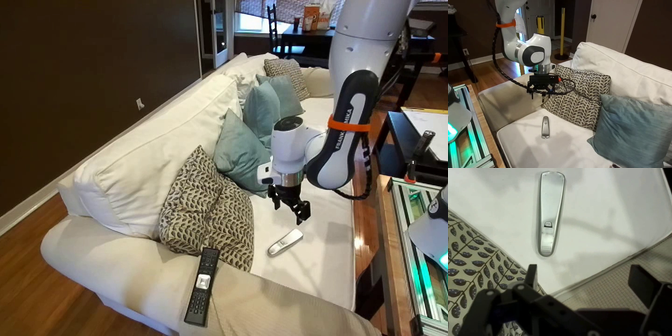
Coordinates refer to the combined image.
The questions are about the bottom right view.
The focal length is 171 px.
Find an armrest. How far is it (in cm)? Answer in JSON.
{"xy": [607, 289], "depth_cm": 37.6}
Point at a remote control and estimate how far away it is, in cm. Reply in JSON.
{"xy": [551, 200], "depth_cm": 33.8}
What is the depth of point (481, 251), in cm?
31.8
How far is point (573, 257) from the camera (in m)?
0.387
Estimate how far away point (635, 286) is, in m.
0.149
